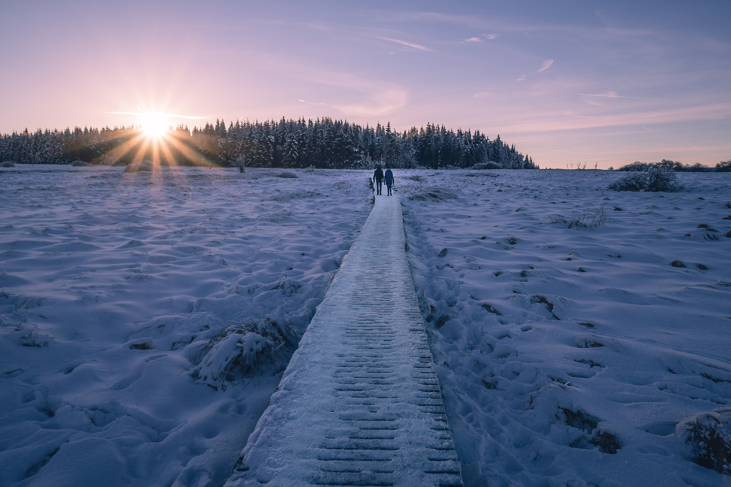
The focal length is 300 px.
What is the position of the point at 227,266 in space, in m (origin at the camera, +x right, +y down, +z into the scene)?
(-2.49, 0.41, 5.37)

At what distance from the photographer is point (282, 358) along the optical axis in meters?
3.15

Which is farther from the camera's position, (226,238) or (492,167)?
(492,167)

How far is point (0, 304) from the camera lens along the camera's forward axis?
3451 mm

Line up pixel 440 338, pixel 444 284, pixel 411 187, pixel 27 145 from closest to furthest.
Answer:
pixel 440 338 < pixel 444 284 < pixel 411 187 < pixel 27 145

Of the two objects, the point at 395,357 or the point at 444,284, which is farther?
the point at 444,284

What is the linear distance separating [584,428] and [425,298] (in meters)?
2.39

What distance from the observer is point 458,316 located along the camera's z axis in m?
3.89

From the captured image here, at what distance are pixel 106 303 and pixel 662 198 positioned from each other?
52.4 ft

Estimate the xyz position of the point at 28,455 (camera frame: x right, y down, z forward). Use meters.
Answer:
(-2.19, 1.38, 1.93)

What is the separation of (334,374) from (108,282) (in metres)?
3.86

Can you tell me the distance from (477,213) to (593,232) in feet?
12.6

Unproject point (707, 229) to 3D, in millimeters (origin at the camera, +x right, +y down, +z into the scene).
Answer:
(7110, -297, 6180)

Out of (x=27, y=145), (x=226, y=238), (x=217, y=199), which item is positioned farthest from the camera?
(x=27, y=145)

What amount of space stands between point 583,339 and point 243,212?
10138mm

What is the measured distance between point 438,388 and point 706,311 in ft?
11.1

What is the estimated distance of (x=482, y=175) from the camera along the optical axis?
1110 inches

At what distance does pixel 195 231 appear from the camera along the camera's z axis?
24.2 ft

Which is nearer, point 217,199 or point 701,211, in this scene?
point 701,211

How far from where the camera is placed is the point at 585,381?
255 centimetres

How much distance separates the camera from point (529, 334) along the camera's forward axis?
3332 mm

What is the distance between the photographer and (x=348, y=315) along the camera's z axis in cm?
366

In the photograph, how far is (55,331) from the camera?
3.13 meters
